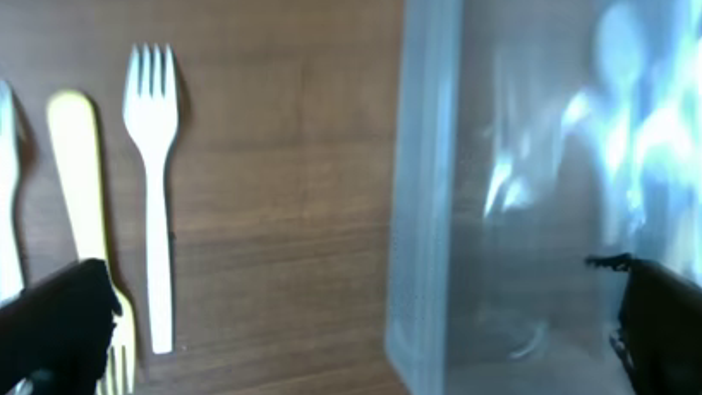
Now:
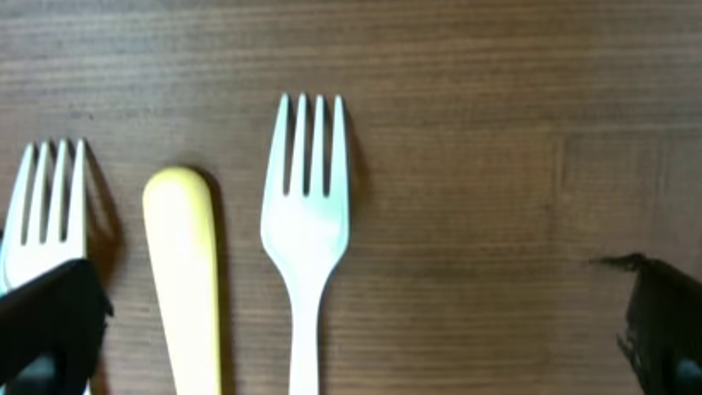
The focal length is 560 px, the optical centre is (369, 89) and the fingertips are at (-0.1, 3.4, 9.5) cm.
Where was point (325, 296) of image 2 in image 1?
[168, 169]
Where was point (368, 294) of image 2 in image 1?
[194, 165]
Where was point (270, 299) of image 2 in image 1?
[133, 173]
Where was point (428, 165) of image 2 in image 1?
[224, 85]
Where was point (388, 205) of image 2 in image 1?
[202, 110]
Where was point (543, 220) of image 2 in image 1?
[294, 114]
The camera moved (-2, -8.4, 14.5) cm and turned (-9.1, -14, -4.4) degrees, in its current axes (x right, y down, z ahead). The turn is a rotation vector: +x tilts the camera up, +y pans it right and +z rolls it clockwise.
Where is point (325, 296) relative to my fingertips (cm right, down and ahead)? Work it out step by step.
Match in image 1: (168, 169)
Lens distortion: small
Corrected for the turn = (168, 169) rotated by (9.1, 14, 4.4) degrees = (312, 68)
Parallax in y = 68 - 296 = -228 px
Pixels from centre = 68 - 89 = -21 px
Depth = (focal length * move down - pixels from centre * move ahead) / parallax = (560 * (-8.4) - (-21) * 14.5) / (-228) = (-4704 - (-304.5)) / (-228) = -4399.5 / (-228) = 19.3 cm
Right of the camera = (x - centre x) * depth / focal length = (325 - 369) * 19.3 / 560 = -1.5 cm
Down from the camera = (y - centre y) * depth / focal length = (296 - 89) * 19.3 / 560 = 7.1 cm
Offset = (right, down, depth) - fingertips = (-1.5, 7.1, 19.3) - (-0.1, 3.4, 9.5) = (-1.4, 3.7, 9.8) cm
Between the fingers? no
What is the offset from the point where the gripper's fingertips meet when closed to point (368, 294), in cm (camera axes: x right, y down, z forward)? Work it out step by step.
Match in image 1: (194, 165)
Lens distortion: small
Corrected for the turn = (194, 165) rotated by (9.1, 14, 4.4) degrees = (335, 66)
Parallax in y = 66 - 294 = -228 px
Pixels from centre = 66 - 89 = -23 px
Depth = (focal length * move down - pixels from centre * move ahead) / parallax = (560 * (-8.4) - (-23) * 14.5) / (-228) = (-4704 - (-333.5)) / (-228) = -4370.5 / (-228) = 19.2 cm
Right of the camera = (x - centre x) * depth / focal length = (368 - 369) * 19.2 / 560 = 0.0 cm
Down from the camera = (y - centre y) * depth / focal length = (294 - 89) * 19.2 / 560 = 7.0 cm
Offset = (right, down, depth) - fingertips = (0.0, 7.0, 19.2) - (-0.1, 3.4, 9.5) = (0.1, 3.6, 9.7) cm
Between the fingers? no
